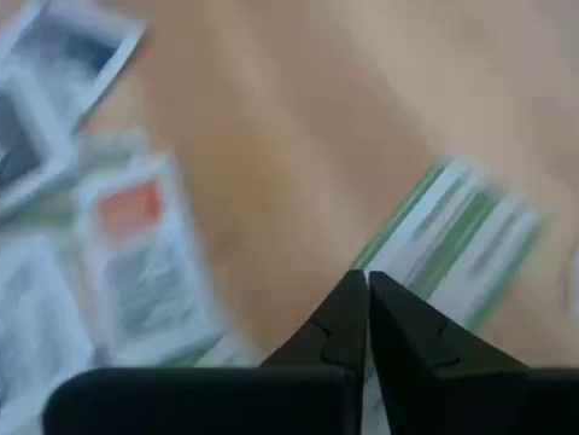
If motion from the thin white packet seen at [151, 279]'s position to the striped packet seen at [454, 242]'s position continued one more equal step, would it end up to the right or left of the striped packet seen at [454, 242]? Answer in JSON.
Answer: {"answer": "right"}
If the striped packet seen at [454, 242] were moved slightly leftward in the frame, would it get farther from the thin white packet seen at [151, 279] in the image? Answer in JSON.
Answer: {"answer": "no"}
